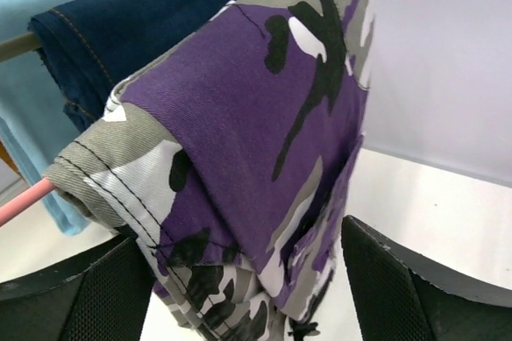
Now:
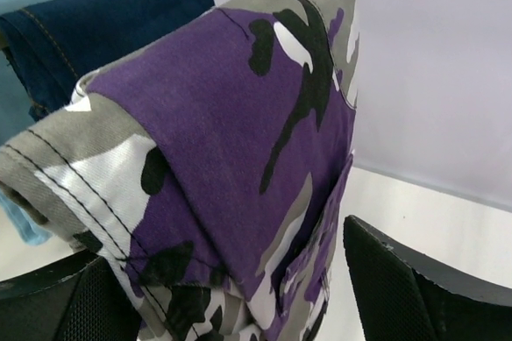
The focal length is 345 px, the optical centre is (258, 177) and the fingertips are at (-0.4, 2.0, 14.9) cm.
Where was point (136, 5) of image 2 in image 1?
out of view
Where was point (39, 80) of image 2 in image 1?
[71, 78]
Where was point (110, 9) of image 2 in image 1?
[135, 3]
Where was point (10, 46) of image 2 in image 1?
[43, 47]
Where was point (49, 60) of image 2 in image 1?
[80, 58]
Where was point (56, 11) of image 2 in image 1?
[84, 9]
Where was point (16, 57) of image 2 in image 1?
[49, 57]
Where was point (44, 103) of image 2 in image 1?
[76, 100]
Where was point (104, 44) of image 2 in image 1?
[131, 39]
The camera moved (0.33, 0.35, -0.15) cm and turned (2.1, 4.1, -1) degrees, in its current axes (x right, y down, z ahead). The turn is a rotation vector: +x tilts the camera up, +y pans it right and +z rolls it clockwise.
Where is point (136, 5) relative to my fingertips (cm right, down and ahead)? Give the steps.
Same point in image 1: out of view, so can't triangulate
Estimated depth ≈ 31.3 cm
Right of the camera ≈ -11.2 cm
Down from the camera ≈ -15.8 cm
Offset = (right, down, depth) - fingertips = (-11.2, -15.8, 31.3) - (-0.4, 2.0, 14.9) = (-10.8, -17.8, 16.4) cm
Between the fingers? no
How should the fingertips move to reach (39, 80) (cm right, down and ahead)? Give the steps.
Same point in image 1: (71, 78)
Lens distortion: small
Without the rotation = (71, 78) rotated by (-2.1, -4.1, 1) degrees = (42, 84)
Disparity in y = 84 - 80 = 4 px, too small to triangulate
Estimated depth ≈ 26.0 cm
Right of the camera ≈ -16.7 cm
Down from the camera ≈ -7.4 cm
Offset = (right, down, depth) - fingertips = (-16.7, -7.4, 26.0) - (-0.4, 2.0, 14.9) = (-16.3, -9.4, 11.1) cm
Between the fingers? no
